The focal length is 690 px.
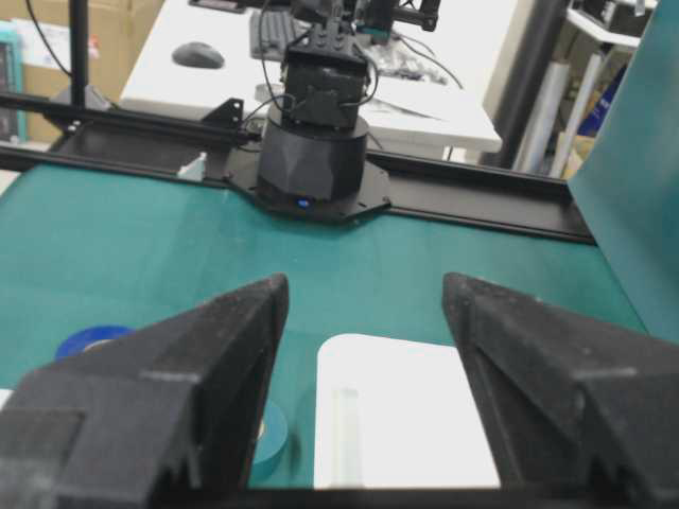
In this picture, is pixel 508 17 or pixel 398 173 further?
pixel 508 17

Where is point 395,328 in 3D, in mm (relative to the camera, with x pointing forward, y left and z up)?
(646, -56, -59)

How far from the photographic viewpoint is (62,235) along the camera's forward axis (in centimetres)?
68.1

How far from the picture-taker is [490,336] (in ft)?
0.406

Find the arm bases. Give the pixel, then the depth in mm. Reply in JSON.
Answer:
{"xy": [313, 158], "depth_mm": 784}

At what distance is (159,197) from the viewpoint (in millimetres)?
781

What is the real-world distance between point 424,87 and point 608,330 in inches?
59.24

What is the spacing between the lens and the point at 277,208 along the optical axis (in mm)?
775

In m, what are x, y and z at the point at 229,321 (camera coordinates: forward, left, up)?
(0.112, 0.017, -0.009)

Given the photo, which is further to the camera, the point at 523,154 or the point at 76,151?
the point at 523,154

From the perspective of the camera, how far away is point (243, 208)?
79.6 cm

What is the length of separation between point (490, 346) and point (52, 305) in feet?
1.761

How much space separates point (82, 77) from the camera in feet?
2.980

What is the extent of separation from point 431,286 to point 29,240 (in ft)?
1.321

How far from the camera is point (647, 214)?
2.482ft

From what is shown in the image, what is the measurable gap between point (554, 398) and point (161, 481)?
0.053 m

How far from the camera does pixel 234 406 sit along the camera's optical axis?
124 mm

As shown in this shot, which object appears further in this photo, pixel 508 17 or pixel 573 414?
pixel 508 17
